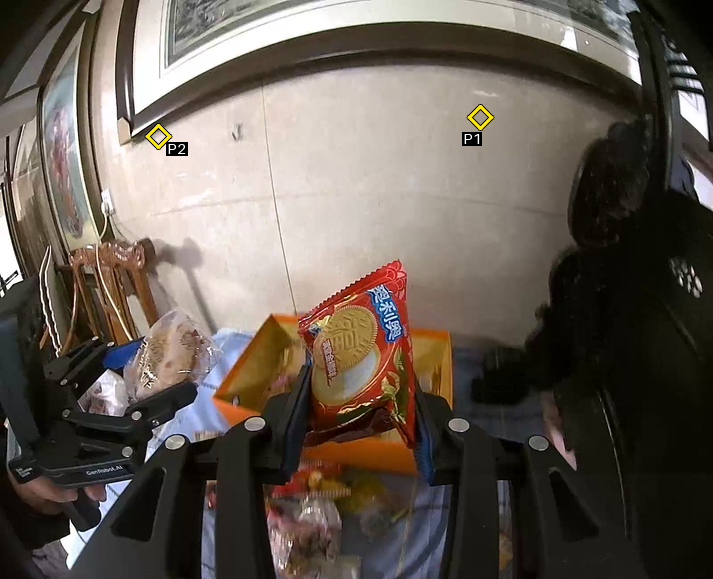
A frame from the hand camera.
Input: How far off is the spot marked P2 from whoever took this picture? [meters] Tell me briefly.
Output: About 0.401 m.
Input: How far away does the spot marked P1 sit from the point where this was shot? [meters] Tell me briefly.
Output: Around 0.284 m.
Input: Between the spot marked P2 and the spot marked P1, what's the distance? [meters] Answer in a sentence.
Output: That's roughly 0.629 m.
